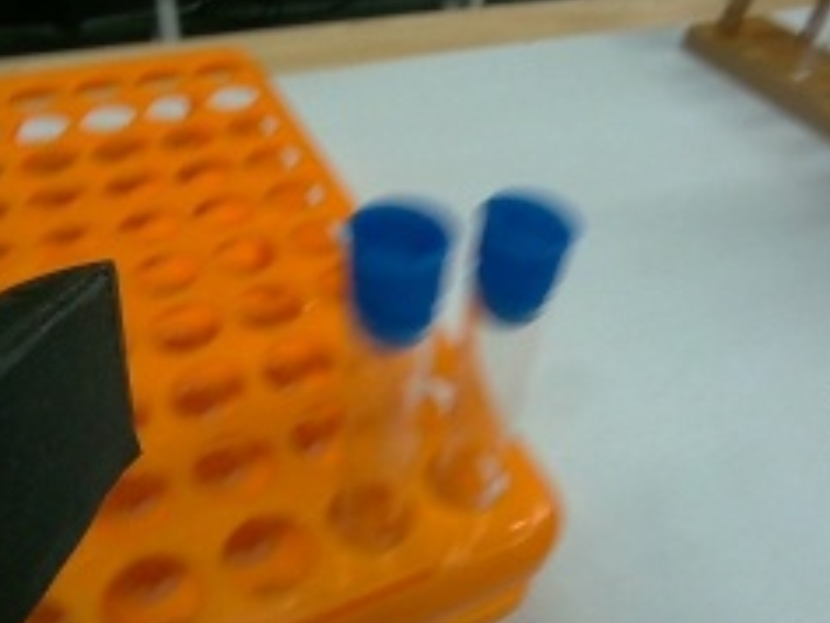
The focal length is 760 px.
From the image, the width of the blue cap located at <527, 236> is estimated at 1.3 cm.
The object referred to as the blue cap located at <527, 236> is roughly 2.2 cm long.
